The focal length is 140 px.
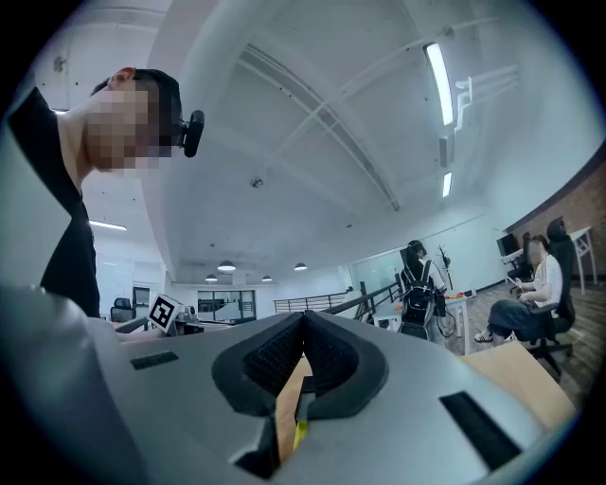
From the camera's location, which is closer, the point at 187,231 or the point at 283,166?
the point at 283,166

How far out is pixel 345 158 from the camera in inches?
102.69

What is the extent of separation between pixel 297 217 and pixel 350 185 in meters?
1.833

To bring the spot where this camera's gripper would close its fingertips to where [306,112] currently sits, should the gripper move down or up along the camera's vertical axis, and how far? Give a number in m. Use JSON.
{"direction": "up", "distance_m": 1.993}

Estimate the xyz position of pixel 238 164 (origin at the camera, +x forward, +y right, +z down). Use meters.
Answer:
(2.384, -1.255, -1.473)

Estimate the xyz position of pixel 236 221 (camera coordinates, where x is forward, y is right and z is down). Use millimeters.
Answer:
(4023, -2034, -613)

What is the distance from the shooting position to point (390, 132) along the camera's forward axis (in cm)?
197.4

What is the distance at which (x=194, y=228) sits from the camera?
383.4cm

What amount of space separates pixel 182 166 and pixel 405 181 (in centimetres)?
530.3

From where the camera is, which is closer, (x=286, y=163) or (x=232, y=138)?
(x=232, y=138)

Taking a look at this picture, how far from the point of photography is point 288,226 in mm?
4805

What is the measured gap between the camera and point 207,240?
4.532m

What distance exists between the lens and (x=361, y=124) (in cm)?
185.1

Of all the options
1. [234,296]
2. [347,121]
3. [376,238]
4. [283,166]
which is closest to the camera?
[347,121]

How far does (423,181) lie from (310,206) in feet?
11.374

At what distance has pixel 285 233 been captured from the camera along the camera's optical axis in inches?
200.61

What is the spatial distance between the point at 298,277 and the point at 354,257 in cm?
302.9

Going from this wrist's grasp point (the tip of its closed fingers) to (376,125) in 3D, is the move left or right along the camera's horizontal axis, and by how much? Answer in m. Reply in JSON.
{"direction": "right", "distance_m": 1.241}

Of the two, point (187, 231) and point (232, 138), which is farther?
point (187, 231)

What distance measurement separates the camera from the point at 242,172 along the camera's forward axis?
2.597 meters

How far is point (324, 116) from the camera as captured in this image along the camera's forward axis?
1.717 metres

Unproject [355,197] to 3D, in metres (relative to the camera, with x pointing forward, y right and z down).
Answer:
(3.927, 1.500, -1.286)

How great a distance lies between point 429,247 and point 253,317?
26.607 feet

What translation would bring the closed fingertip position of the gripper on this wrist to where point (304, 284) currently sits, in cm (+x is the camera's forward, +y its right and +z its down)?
(681.9, 2.5, 209.3)

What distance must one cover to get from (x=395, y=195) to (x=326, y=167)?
2487 millimetres

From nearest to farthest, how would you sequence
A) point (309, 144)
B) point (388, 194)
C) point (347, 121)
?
point (347, 121)
point (309, 144)
point (388, 194)

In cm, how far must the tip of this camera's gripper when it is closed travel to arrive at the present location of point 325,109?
248.5
